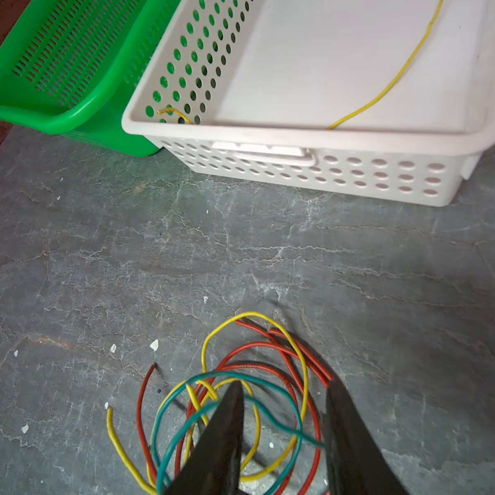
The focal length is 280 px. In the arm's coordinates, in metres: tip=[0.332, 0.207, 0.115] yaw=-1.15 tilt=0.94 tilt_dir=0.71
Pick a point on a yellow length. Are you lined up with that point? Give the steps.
Yellow length: at (431, 23)
Spot straight below the gripper: (338, 389)
Gap right in the picture ≈ 0.105 m
Gap up in the picture ≈ 0.267 m
Picture right, in the arm's axes = (cos(yaw), sin(yaw)) = (cos(-1.15), sin(-1.15)) = (0.408, -0.913)
Picture up, in the arm's axes = (-sin(yaw), cos(yaw)) = (0.913, 0.408)
Move = gap right × picture right + gap up × picture up = 0.105 × (0.408, -0.913) + 0.267 × (0.913, 0.408) = (0.287, 0.013) m
New position = tip + move = (0.332, 0.207) + (0.287, 0.013) = (0.619, 0.220) m
Distance to move = √(0.287² + 0.013²) = 0.287 m
Lined up (within 0.02 m)? 0.287 ≥ 0.02, so no
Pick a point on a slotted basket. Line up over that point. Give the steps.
Slotted basket: at (264, 69)
Spot straight below the gripper: (338, 389)
Gap right in the picture ≈ -0.053 m
Gap up in the picture ≈ 0.290 m
Picture right, in the arm's axes = (cos(yaw), sin(yaw)) = (cos(-1.15), sin(-1.15)) = (0.408, -0.913)
Picture up, in the arm's axes = (-sin(yaw), cos(yaw)) = (0.913, 0.408)
Move = gap right × picture right + gap up × picture up = -0.053 × (0.408, -0.913) + 0.290 × (0.913, 0.408) = (0.243, 0.167) m
New position = tip + move = (0.332, 0.207) + (0.243, 0.167) = (0.575, 0.374) m
Distance to move = √(0.243² + 0.167²) = 0.295 m
Lined up before moving (within 0.02 m)? 0.295 ≥ 0.02, so no
